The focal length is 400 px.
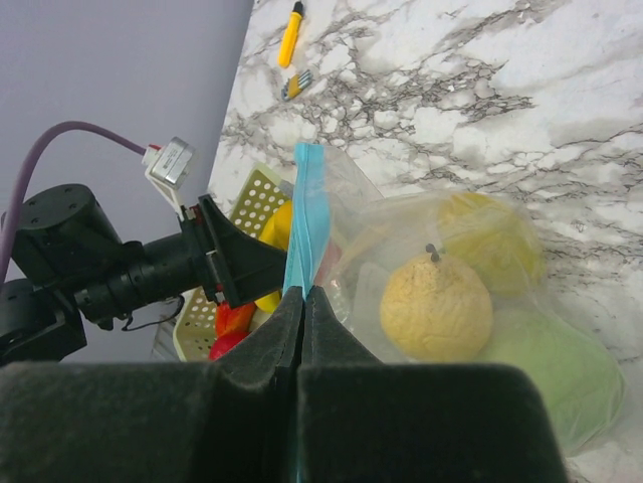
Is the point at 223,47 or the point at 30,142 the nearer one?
the point at 30,142

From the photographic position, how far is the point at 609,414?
0.838 ft

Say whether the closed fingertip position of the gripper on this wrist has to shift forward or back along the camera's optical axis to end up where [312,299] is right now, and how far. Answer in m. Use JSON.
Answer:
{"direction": "back", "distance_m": 0.018}

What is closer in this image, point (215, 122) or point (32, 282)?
point (32, 282)

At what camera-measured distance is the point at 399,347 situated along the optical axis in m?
0.245

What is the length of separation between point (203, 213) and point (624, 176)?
0.334 m

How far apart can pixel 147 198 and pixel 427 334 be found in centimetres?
64.1

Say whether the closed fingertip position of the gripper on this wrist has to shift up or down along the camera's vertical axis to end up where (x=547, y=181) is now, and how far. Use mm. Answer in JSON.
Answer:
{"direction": "up", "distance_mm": 73}

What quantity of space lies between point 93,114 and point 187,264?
0.451 metres

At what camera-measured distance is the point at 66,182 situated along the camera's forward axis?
633mm

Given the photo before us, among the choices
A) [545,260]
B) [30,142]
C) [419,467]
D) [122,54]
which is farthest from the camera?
[122,54]

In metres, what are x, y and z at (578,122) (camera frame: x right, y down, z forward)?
(0.211, -0.101, 0.324)

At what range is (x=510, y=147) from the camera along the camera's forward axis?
0.360 m

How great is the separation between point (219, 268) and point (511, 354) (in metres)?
0.233

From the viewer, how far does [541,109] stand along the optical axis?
1.135 ft

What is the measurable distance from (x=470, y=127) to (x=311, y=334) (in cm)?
35.6

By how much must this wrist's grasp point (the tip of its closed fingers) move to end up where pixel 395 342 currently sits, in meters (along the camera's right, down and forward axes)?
(0.051, 0.042, 0.097)

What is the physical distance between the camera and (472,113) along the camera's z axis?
1.284ft

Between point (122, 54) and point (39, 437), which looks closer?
point (39, 437)

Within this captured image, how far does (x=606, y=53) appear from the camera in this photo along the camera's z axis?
0.318 metres

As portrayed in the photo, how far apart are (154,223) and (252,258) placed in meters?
0.467

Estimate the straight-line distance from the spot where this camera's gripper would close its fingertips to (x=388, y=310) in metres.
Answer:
0.113

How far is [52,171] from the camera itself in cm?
61.8

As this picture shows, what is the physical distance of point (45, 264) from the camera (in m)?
0.302

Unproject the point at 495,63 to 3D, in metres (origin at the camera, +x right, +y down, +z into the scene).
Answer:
(0.168, -0.176, 0.383)

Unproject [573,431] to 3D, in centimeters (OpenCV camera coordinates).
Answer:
(15.8, 11.8, 24.7)

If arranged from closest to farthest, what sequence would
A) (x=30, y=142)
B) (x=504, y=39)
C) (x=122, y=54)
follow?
1. (x=504, y=39)
2. (x=30, y=142)
3. (x=122, y=54)
